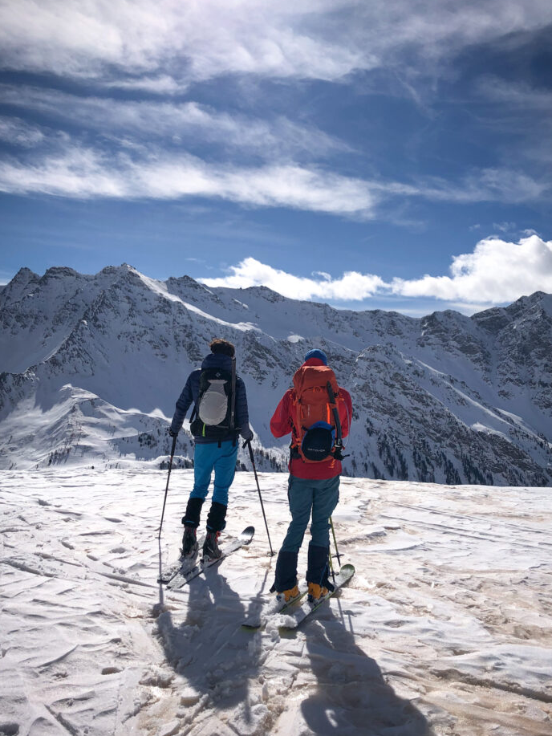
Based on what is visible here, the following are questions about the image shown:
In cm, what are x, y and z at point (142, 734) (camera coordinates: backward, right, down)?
(-299, -94, 261)

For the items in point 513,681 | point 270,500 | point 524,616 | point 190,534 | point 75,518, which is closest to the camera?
point 513,681

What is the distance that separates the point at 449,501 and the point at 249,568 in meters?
6.86

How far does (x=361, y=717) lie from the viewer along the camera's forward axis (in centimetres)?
311

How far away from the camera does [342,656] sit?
388 cm

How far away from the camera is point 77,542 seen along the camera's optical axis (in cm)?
686

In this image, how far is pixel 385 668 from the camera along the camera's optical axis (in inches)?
145

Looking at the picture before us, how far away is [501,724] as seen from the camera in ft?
9.79

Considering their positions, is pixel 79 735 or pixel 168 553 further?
pixel 168 553

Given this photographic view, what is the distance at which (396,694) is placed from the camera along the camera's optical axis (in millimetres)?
3337

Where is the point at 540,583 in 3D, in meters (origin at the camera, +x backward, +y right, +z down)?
(-5.59, 3.64, 3.00)

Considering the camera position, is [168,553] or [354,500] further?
[354,500]

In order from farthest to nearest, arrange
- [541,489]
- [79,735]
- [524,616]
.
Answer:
[541,489]
[524,616]
[79,735]

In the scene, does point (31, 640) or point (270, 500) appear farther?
point (270, 500)

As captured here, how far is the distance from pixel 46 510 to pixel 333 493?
6.26 metres

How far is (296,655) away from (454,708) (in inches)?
55.8

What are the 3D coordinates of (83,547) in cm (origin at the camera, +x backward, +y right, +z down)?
(-663, -298, 283)

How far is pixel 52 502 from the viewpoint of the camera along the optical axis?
362 inches

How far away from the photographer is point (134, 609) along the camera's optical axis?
4763 millimetres

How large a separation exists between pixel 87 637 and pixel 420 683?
309cm

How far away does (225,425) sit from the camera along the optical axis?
21.6ft

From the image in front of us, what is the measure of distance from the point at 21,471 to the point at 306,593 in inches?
487

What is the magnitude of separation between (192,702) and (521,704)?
2.61m
